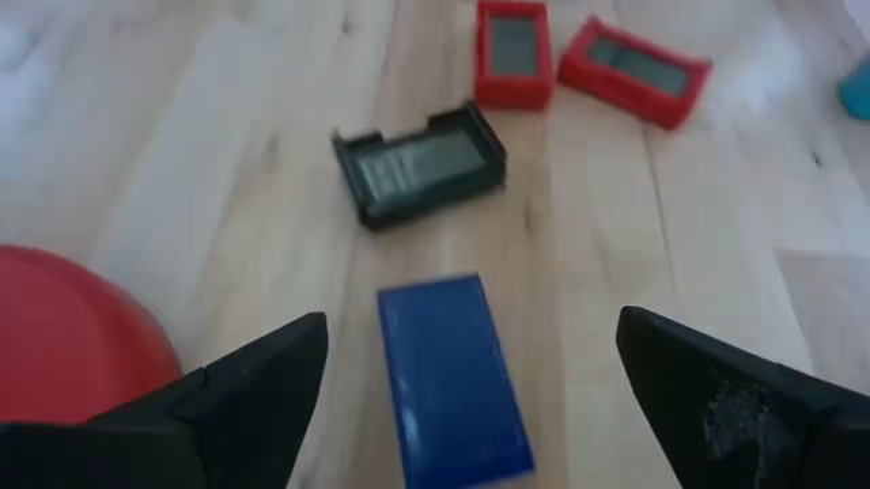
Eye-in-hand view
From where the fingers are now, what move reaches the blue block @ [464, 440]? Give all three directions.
Left by 4 millimetres, down by 17 millimetres, back by 21 millimetres
